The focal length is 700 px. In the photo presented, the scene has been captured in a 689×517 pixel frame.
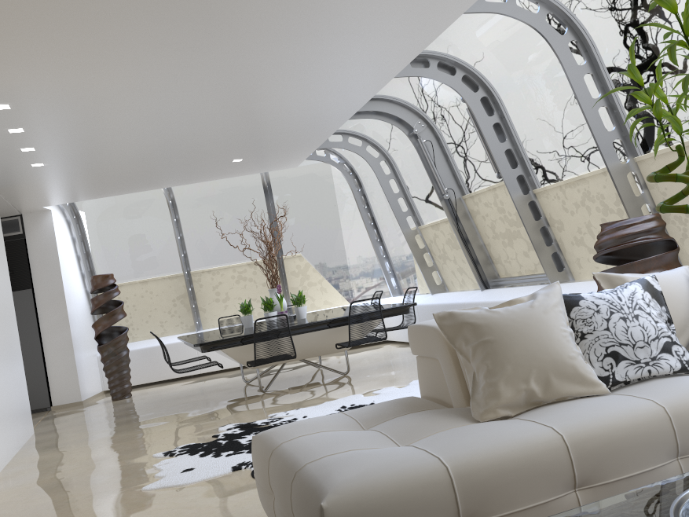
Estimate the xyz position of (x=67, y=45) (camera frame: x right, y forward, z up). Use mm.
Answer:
(-1761, 4490, 1351)

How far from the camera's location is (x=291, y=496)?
8.50 ft

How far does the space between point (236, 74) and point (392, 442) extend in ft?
12.2

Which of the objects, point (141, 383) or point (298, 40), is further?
point (141, 383)

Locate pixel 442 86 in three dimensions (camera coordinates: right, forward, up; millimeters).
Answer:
(1087, 7679, 1898)

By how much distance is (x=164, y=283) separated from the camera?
11619 millimetres

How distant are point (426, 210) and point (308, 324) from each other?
3.14 meters

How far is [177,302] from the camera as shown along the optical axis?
11.7 m

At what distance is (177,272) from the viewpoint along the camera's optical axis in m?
11.7

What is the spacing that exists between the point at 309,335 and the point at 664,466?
216 inches

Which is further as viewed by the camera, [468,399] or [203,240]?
[203,240]

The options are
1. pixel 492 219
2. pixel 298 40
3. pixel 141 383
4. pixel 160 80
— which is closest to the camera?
pixel 298 40

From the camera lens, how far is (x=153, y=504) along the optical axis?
4.24 meters

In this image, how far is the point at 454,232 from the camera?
8.64m

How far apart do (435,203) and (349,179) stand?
2280mm

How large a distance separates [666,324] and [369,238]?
8579 millimetres

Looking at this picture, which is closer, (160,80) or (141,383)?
(160,80)

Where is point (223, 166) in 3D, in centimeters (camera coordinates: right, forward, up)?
(-160, 931, 122)

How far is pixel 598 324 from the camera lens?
303 cm

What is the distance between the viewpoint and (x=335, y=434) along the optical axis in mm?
3011

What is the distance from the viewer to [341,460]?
2.51 m

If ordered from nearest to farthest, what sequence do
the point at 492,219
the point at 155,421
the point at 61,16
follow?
the point at 61,16 < the point at 155,421 < the point at 492,219

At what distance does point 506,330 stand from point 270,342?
5006 mm
